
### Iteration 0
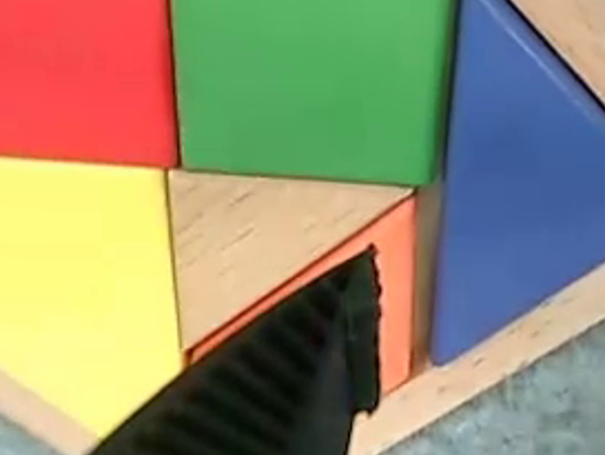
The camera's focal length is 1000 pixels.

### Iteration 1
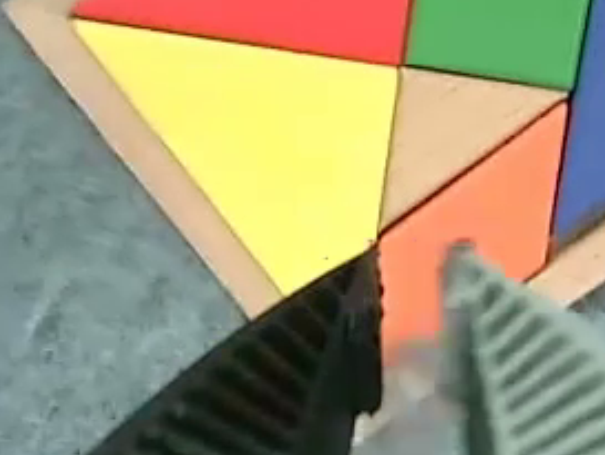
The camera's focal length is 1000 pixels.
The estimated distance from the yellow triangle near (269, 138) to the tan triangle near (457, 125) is 3.9 cm.
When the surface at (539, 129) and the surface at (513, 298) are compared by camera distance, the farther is the surface at (539, 129).
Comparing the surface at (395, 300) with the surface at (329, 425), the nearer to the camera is the surface at (329, 425).
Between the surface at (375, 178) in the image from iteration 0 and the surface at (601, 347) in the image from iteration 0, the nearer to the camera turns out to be the surface at (375, 178) in the image from iteration 0.
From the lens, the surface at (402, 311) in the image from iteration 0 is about 15.7 cm away.
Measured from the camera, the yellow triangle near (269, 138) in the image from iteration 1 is 21.0 cm away.
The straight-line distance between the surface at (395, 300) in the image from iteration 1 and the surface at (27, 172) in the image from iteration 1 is 8.5 cm.
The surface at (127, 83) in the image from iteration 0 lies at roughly 13.7 cm from the camera.
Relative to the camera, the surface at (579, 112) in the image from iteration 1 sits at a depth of 19.9 cm.
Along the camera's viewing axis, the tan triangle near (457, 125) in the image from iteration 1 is 20.2 cm out.
